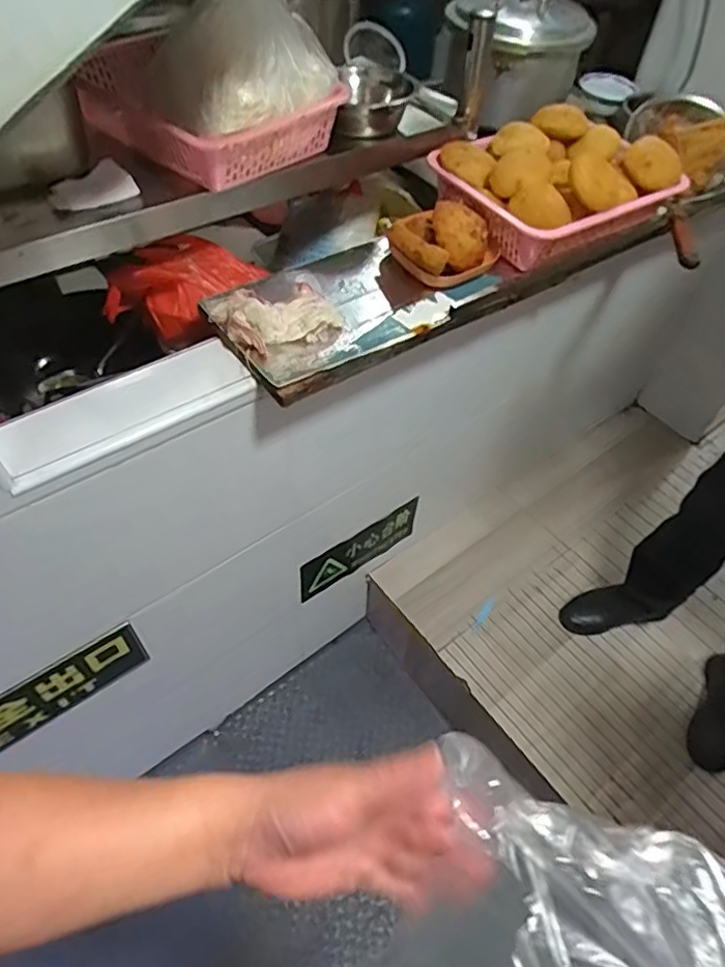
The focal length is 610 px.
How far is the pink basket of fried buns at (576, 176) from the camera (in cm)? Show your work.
Endpoints: (491, 235), (674, 148)
Actual size ≈ 29.8 cm
Apparent size = √((674 − 491)² + (235 − 148)²) = 203 px
Distance = focal length × actual size ÷ apparent size = 610 × 29.8 ÷ 203 = 89.5 cm
